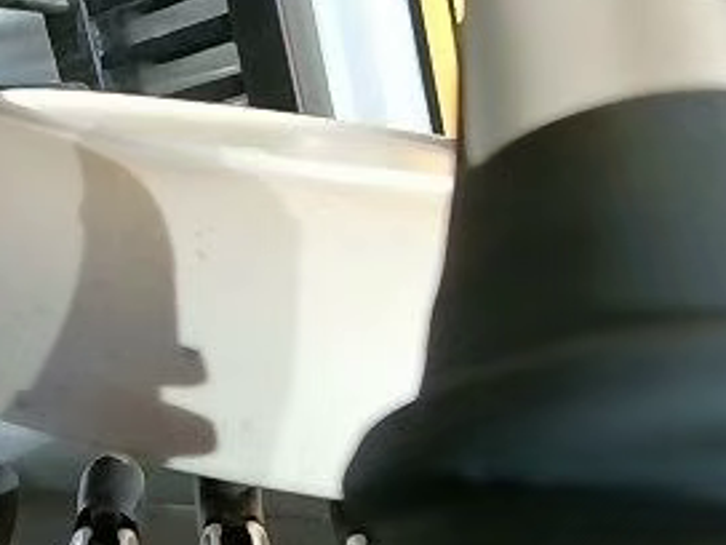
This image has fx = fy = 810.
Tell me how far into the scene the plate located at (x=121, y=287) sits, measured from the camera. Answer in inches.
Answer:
3.9
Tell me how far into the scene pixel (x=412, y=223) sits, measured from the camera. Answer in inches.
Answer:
4.3
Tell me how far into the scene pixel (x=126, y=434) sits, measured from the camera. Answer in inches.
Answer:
3.9
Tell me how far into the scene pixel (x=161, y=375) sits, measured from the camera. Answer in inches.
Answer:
3.9
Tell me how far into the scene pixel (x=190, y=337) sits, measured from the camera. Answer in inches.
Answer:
3.9
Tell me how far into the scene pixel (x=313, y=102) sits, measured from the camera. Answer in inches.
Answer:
9.9
